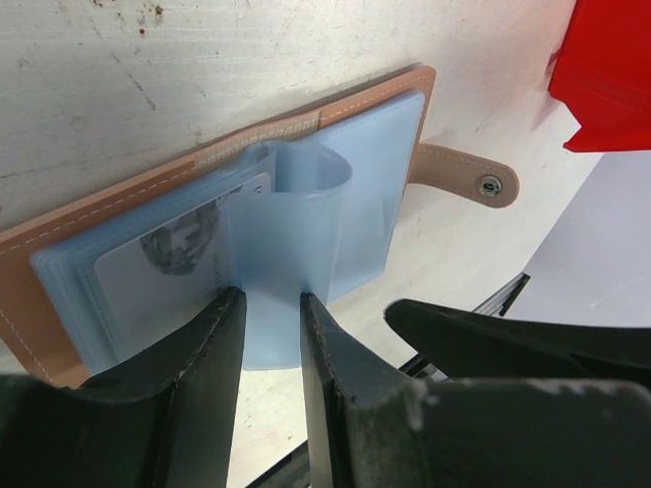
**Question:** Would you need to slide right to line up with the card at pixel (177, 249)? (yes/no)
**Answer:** No

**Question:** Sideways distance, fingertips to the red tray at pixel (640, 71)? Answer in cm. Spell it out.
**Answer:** Right eighteen centimetres

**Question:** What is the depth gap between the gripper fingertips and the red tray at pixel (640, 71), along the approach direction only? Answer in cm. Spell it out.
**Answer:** Twelve centimetres

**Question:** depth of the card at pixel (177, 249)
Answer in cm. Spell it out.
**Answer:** Twelve centimetres

